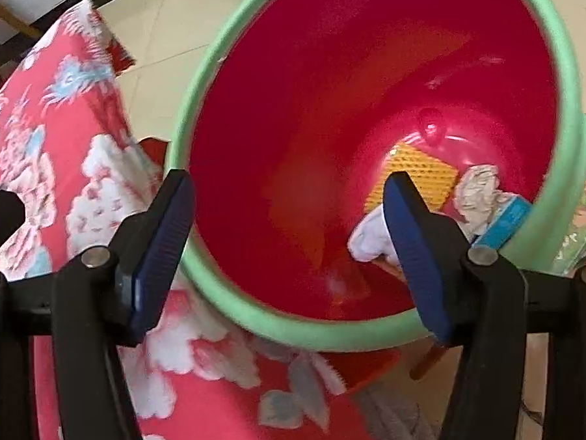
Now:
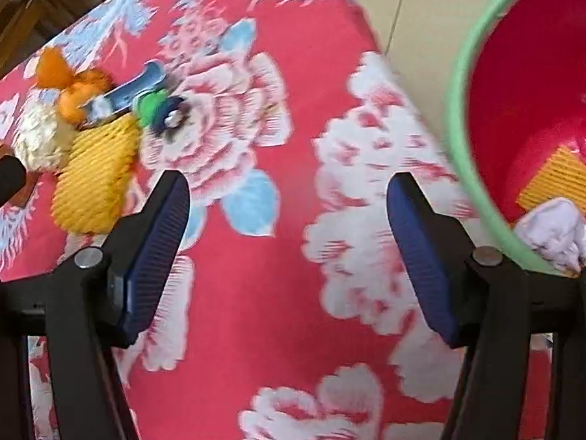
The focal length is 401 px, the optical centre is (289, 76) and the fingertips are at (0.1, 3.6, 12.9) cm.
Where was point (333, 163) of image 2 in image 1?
[75, 232]
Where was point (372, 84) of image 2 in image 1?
[95, 164]
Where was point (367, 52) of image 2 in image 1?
[96, 136]
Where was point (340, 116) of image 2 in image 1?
[78, 194]
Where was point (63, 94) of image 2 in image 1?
out of view
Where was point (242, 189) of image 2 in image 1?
[36, 263]
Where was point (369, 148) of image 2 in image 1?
[92, 217]
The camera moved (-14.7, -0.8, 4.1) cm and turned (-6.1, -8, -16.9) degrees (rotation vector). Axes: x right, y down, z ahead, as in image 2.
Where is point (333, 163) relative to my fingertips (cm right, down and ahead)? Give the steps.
Same point in image 1: (75, 232)
Lens distortion: too large to triangulate
Estimated depth ≈ 19.9 cm
Right of the camera = (x - centre x) × depth / focal length = (333 - 289) × 19.9 / 401 = 2.2 cm
Down from the camera = (y - centre y) × depth / focal length = (163 - 76) × 19.9 / 401 = 4.3 cm
From the fingertips = (right, down, depth) - fingertips = (2.2, 4.3, 19.9) - (0.1, 3.6, 12.9) = (2.1, 0.7, 7.0) cm
Between the fingers? no
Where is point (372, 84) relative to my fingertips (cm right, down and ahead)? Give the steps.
Same point in image 1: (95, 164)
Lens distortion: too large to triangulate
Estimated depth ≈ 21.7 cm
Right of the camera = (x - centre x) × depth / focal length = (372 - 289) × 21.7 / 401 = 4.5 cm
Down from the camera = (y - centre y) × depth / focal length = (84 - 76) × 21.7 / 401 = 0.4 cm
From the fingertips = (right, down, depth) - fingertips = (4.5, 0.4, 21.7) - (0.1, 3.6, 12.9) = (4.4, -3.2, 8.8) cm
Between the fingers? no
